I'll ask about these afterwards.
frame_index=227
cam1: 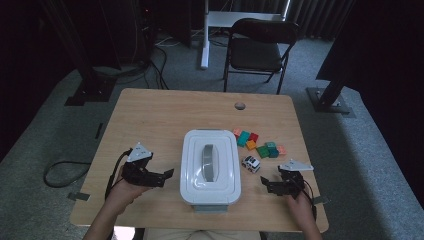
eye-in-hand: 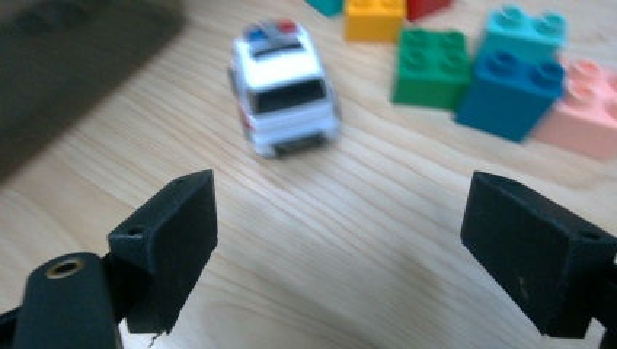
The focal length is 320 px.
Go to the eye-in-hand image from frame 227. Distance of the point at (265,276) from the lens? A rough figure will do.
5in
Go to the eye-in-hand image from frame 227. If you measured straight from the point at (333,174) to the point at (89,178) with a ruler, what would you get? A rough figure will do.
4in
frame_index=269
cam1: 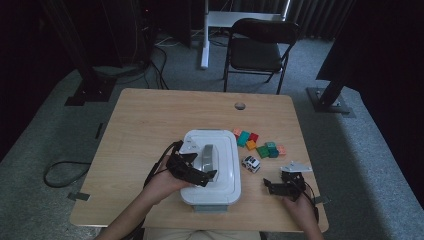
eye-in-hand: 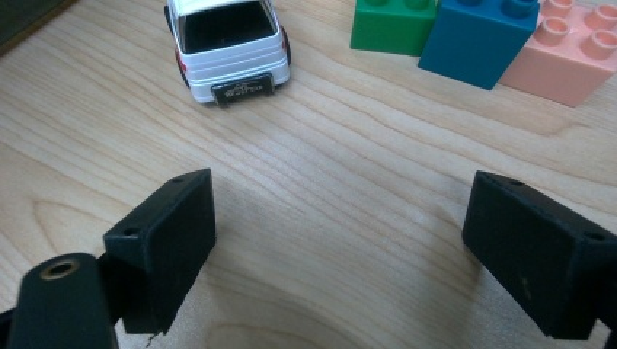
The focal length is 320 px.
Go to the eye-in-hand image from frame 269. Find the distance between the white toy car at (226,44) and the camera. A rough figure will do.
4in
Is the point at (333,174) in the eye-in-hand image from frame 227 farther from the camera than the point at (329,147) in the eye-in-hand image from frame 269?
yes
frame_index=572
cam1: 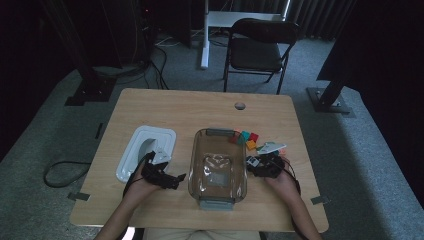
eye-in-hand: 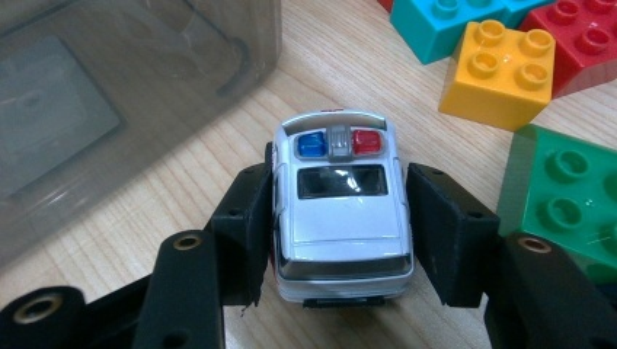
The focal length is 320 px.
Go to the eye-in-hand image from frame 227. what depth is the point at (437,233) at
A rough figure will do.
5in
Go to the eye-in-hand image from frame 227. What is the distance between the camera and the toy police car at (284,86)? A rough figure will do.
5in
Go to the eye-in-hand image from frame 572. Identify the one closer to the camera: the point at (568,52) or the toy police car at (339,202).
the toy police car at (339,202)
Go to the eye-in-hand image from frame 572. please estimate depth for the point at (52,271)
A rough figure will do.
4in
